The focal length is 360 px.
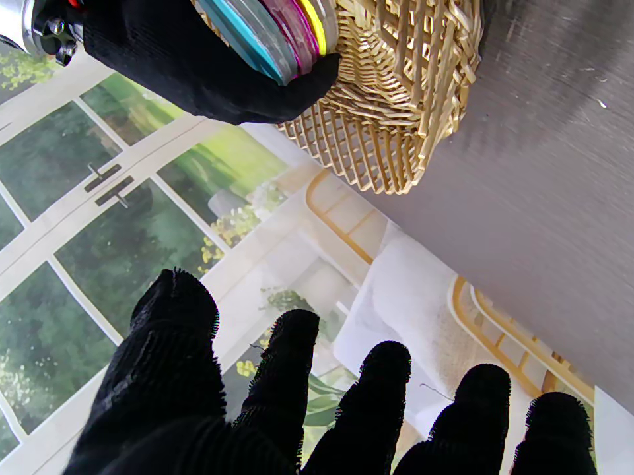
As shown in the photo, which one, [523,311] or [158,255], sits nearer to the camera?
[523,311]

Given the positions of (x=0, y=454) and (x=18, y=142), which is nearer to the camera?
(x=0, y=454)

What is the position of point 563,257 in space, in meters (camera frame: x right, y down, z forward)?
(0.202, 0.017, 0.286)

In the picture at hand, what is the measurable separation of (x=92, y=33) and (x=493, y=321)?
20.98 inches

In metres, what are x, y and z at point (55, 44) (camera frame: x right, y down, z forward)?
(-0.168, -0.124, 0.243)

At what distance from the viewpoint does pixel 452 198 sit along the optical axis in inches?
14.10

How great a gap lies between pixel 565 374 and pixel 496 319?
0.365ft

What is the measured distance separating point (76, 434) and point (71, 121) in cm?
55.5

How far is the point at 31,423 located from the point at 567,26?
0.747 metres

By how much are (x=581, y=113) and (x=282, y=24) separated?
175 millimetres

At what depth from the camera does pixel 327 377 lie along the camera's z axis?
508 mm

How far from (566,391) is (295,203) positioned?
473 millimetres

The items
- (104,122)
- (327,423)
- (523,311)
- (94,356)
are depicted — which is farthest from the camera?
(104,122)

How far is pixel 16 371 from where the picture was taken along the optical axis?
56.0 cm

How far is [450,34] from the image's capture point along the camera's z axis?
0.512 ft

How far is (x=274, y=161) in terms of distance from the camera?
63.0 cm

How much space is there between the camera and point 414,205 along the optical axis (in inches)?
17.37

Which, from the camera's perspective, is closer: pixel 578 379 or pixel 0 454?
pixel 578 379

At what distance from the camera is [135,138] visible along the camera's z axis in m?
0.680

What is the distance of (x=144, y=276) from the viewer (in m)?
0.585

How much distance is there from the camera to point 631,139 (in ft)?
0.558

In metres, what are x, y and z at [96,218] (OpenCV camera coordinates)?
(-0.376, -0.031, 0.632)

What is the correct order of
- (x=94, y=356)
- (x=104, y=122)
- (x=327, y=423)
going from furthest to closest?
(x=104, y=122)
(x=94, y=356)
(x=327, y=423)
